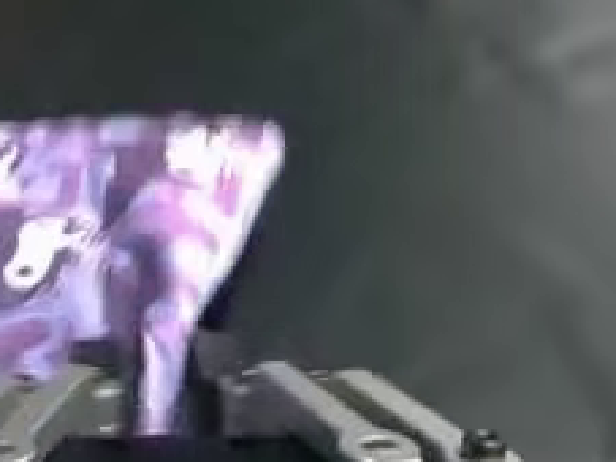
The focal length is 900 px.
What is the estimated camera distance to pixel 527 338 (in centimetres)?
28.3

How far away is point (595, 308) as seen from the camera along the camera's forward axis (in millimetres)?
291

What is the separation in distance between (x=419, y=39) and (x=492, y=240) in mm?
135

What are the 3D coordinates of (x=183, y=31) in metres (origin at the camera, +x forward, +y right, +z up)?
(0.438, -0.062, 0.099)

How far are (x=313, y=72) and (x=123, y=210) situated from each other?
15.7 centimetres

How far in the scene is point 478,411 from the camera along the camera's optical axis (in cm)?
26.3

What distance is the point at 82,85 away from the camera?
40.6cm

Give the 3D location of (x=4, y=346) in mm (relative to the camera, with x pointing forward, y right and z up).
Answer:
(259, -90, -35)

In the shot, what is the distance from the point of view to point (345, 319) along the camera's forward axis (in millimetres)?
291

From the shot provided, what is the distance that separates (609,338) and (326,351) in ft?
0.26

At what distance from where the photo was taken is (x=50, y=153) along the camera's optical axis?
292mm

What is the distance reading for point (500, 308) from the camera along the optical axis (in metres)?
0.29

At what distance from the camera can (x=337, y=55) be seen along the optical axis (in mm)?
410

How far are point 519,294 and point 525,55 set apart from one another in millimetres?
142

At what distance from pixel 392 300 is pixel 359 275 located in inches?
0.58

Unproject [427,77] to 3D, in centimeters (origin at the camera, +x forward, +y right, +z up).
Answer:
(39.3, 4.9, 6.5)

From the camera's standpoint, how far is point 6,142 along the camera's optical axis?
11.76 inches
